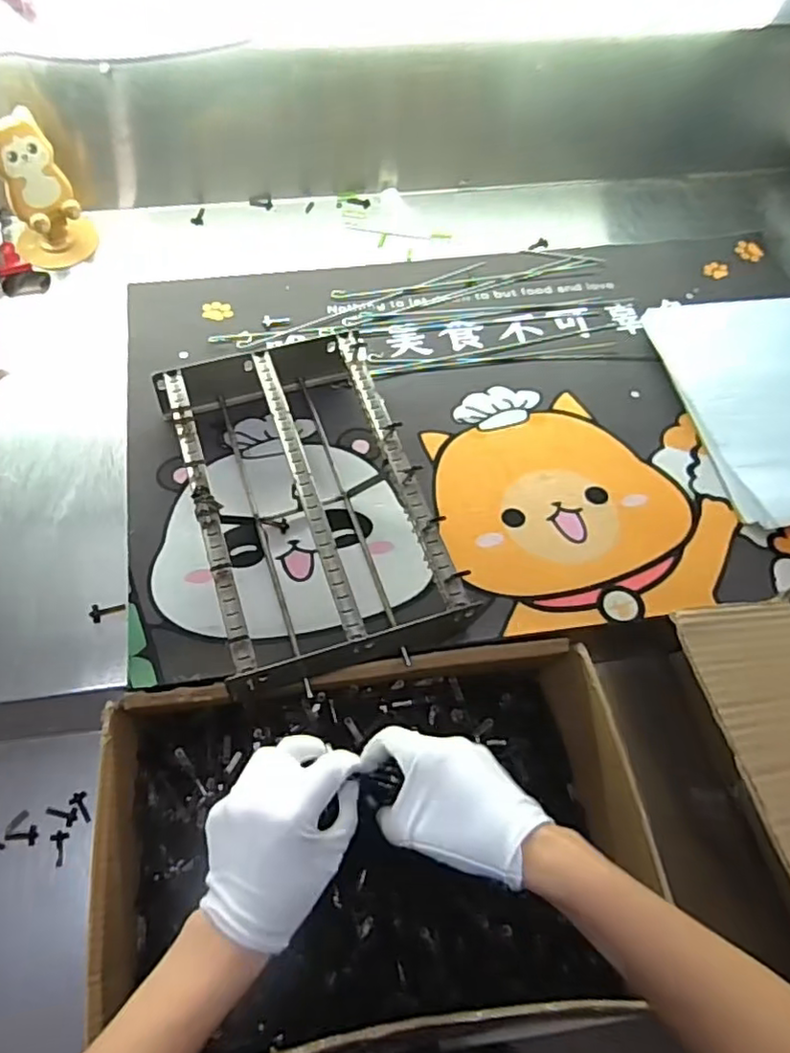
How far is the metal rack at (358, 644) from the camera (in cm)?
56.1
